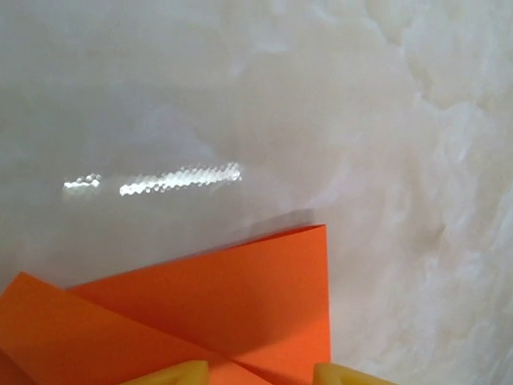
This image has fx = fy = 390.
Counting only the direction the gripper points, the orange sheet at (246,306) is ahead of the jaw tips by 9 mm.
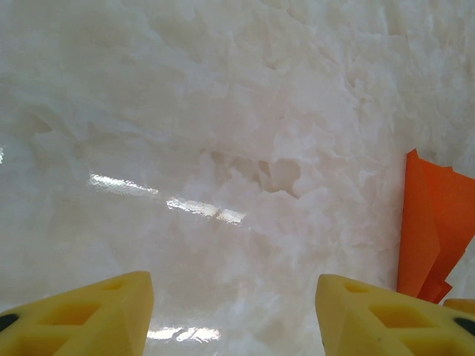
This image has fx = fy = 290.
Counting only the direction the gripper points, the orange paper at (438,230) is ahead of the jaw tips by 147 mm.
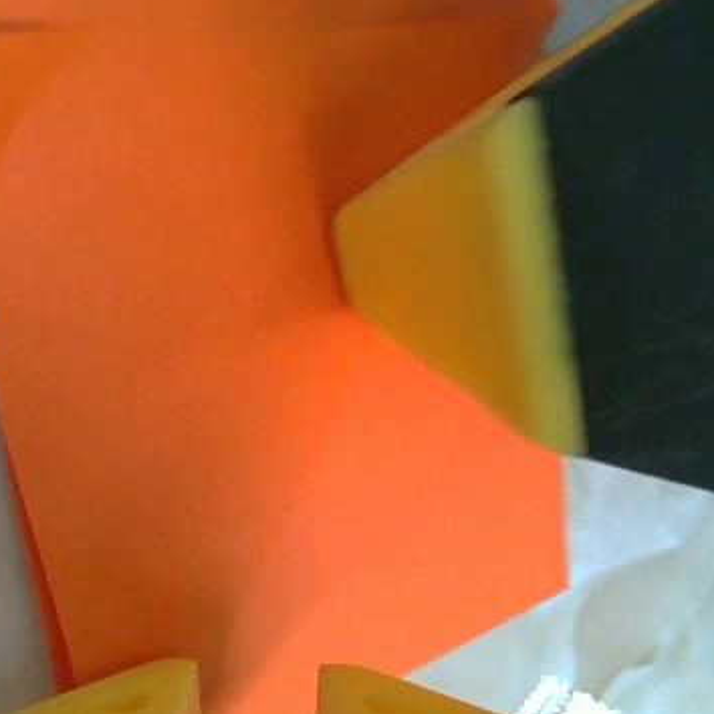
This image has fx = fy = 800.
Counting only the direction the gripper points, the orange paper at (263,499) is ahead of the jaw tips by 20 mm.
